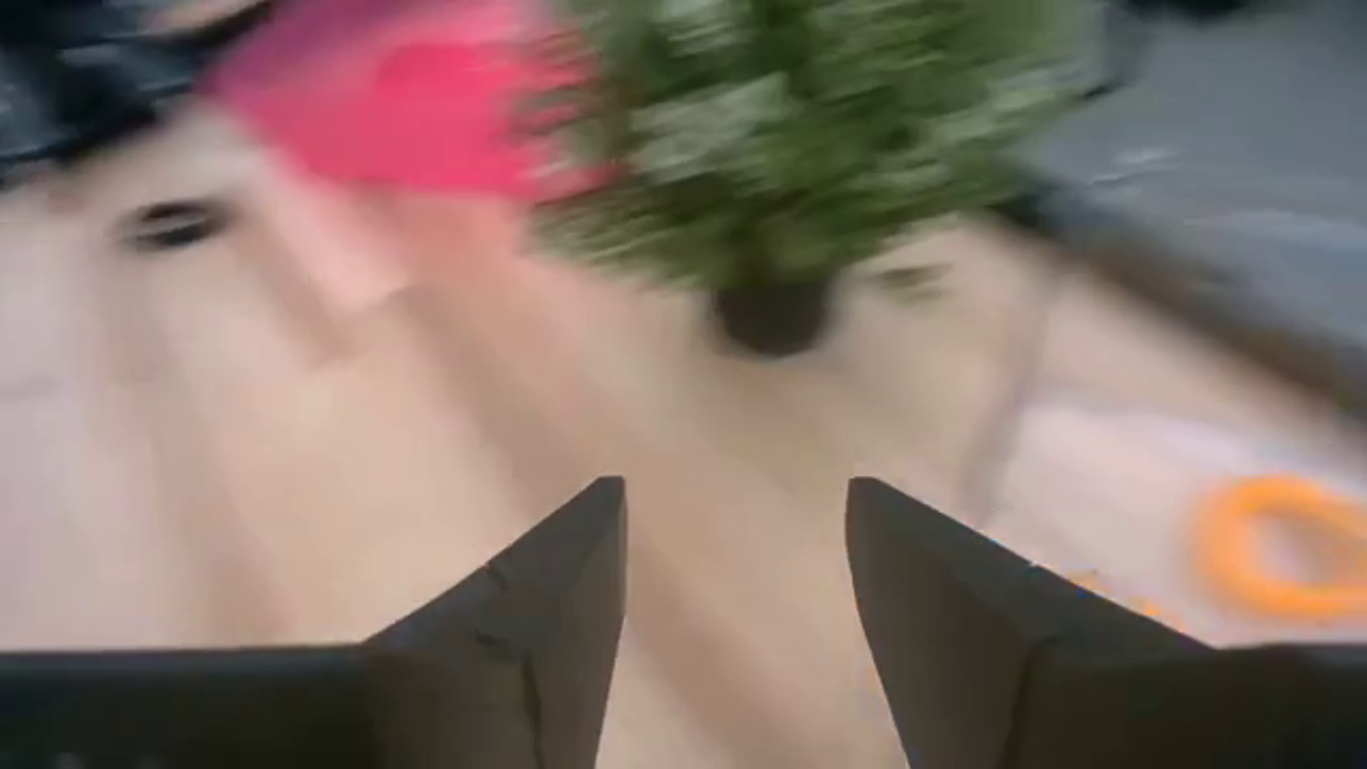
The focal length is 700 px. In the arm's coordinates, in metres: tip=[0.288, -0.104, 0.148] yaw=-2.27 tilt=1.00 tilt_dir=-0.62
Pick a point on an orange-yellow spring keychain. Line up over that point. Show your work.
Orange-yellow spring keychain: at (1269, 494)
Spot straight below the gripper: (765, 721)
Gap right in the picture ≈ 0.194 m
Gap up in the picture ≈ 0.073 m
Picture right, in the arm's axes = (cos(yaw), sin(yaw)) = (cos(-2.27), sin(-2.27)) = (-0.644, -0.765)
Picture up, in the arm's axes = (-sin(yaw), cos(yaw)) = (0.765, -0.644)
Move = gap right × picture right + gap up × picture up = 0.194 × (-0.644, -0.765) + 0.073 × (0.765, -0.644) = (-0.069, -0.195) m
Target = tip + move = (0.288, -0.104) + (-0.069, -0.195) = (0.219, -0.299) m
Length of the move = √((-0.069)² + (-0.195)²) = 0.207 m
Already lined up (within 0.02 m)? 0.207 ≥ 0.02, so no
